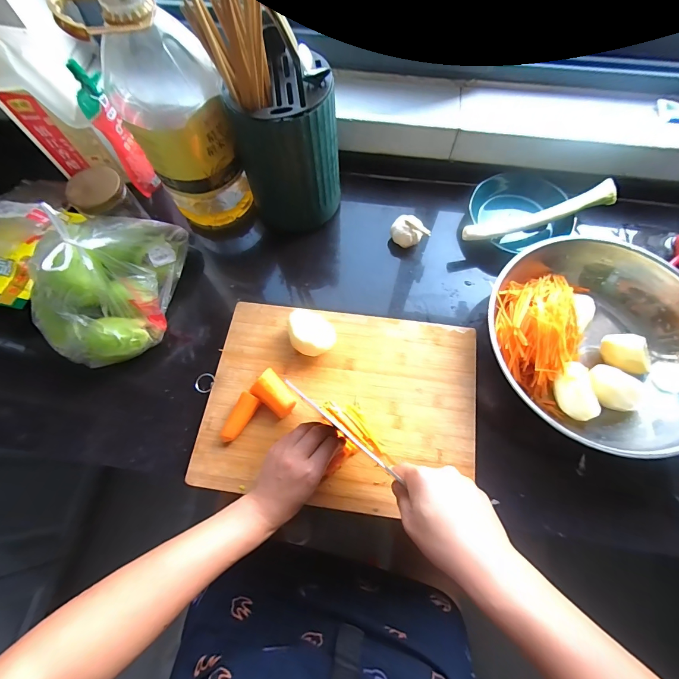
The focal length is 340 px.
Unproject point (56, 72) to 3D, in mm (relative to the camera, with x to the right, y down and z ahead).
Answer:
(-455, -429, 545)

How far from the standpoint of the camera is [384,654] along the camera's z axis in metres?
0.419

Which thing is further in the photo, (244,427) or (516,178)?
(516,178)

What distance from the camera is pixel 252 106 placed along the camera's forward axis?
0.428 metres

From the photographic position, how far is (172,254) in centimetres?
54.2

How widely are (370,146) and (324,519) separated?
99.6 centimetres

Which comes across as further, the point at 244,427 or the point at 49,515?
the point at 49,515

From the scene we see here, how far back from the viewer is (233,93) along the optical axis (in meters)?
0.430

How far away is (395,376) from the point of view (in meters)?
0.489

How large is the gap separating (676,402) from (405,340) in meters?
0.371

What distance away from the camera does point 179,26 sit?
16.33 inches

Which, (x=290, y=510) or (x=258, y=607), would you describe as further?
(x=258, y=607)

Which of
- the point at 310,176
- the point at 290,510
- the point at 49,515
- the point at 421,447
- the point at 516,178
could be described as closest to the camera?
the point at 290,510

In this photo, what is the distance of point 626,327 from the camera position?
524 millimetres

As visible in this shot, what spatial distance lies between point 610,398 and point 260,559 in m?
0.543

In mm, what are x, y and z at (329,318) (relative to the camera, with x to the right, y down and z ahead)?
(-15, -32, 523)

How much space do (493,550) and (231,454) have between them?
1.048 feet

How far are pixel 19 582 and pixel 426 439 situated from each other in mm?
995

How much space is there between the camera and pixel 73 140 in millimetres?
568

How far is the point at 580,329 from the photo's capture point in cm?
49.2

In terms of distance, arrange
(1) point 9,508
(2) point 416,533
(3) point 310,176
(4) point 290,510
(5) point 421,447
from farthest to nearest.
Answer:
(1) point 9,508, (3) point 310,176, (5) point 421,447, (4) point 290,510, (2) point 416,533

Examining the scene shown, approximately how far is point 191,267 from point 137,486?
2.900ft

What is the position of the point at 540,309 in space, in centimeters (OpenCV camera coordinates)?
(28.0, -4.2, 47.1)
